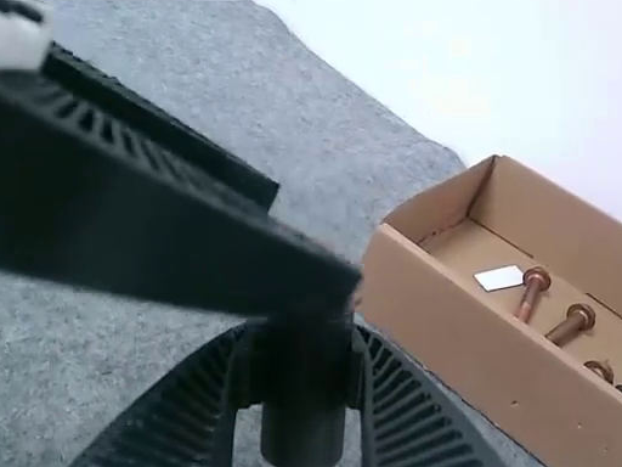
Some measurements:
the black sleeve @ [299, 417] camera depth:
12.1 centimeters
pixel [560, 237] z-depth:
43.1 centimeters
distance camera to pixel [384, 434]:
9.2 centimeters
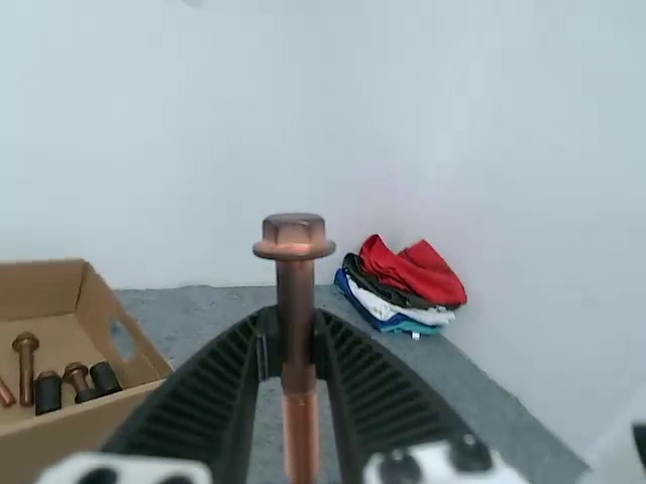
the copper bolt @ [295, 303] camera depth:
12.3 centimeters
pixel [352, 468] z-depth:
7.8 centimeters
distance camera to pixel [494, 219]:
73.6 centimeters
